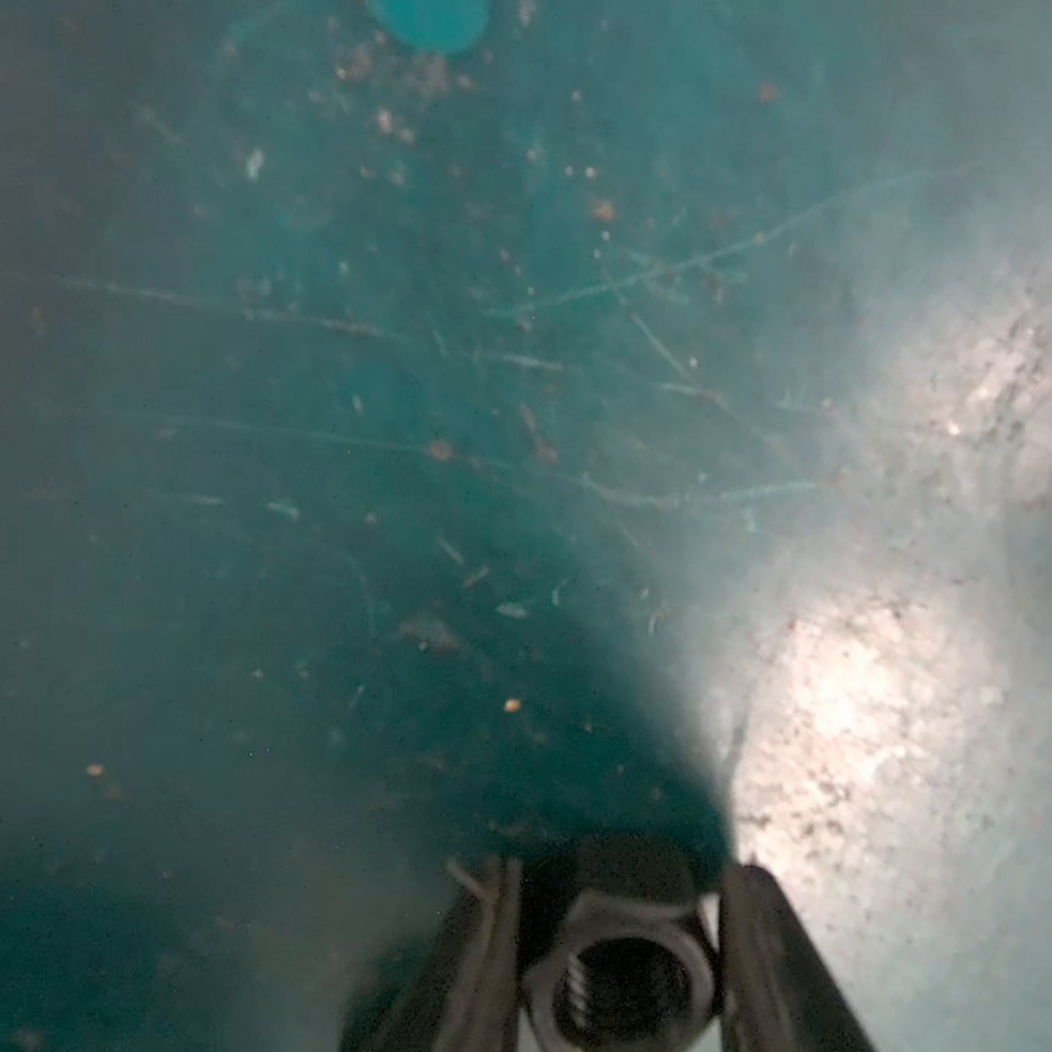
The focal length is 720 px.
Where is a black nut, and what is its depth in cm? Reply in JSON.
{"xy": [618, 976], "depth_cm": 9.1}
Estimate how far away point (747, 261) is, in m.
0.082
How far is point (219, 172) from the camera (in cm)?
7.4
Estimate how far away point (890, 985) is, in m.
0.103
